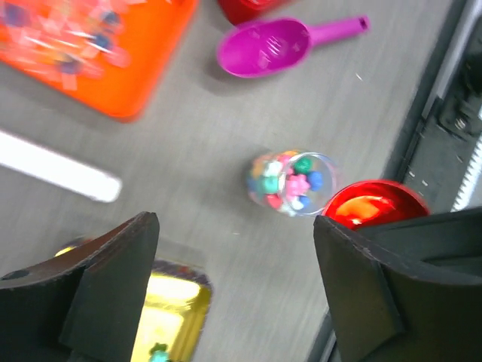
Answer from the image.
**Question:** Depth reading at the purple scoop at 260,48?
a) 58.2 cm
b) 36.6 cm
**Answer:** b) 36.6 cm

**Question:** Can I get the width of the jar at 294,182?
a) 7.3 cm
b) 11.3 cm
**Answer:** a) 7.3 cm

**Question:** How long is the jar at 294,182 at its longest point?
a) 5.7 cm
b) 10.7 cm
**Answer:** b) 10.7 cm

